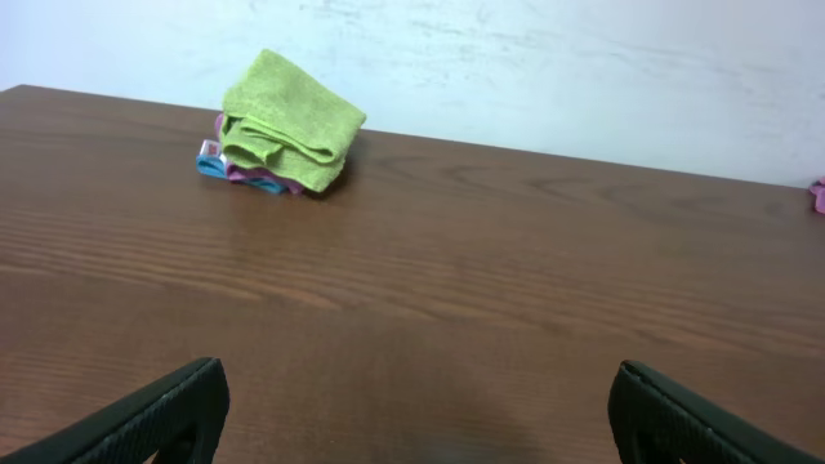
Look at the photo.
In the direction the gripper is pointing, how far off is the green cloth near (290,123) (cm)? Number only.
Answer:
34.7
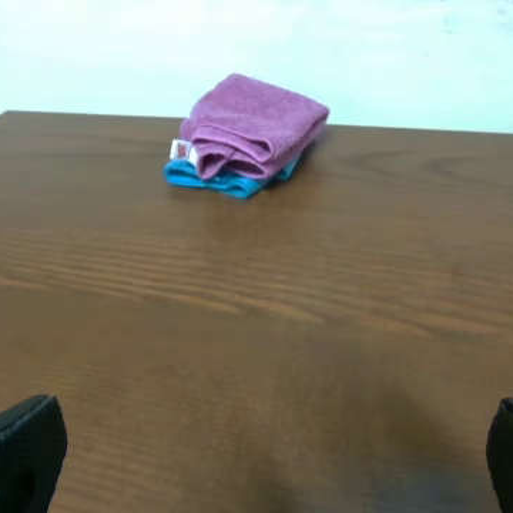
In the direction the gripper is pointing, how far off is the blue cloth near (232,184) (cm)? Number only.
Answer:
37.7
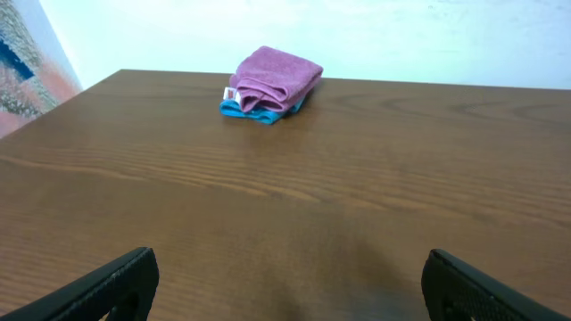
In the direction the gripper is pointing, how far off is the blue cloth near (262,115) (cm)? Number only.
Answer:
37.7
